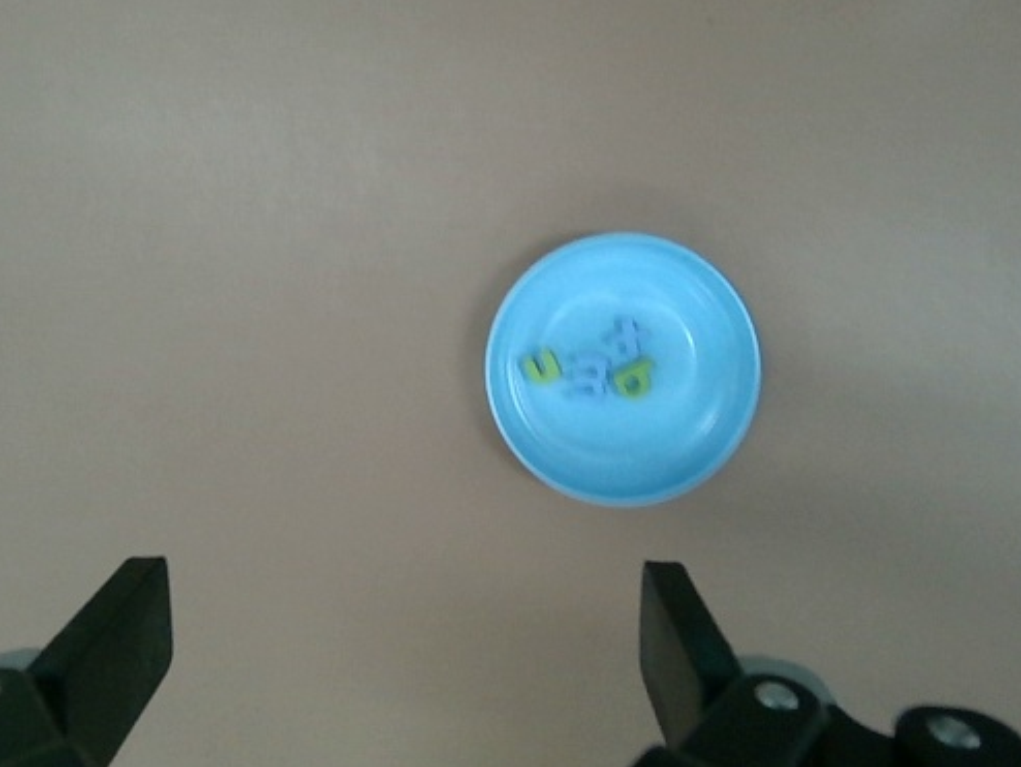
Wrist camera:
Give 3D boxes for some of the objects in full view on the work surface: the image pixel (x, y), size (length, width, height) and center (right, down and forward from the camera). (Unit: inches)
1. blue plate: [623, 369], [7.7, 7.6, 0.9], [3.3, -0.5, 24.1] in

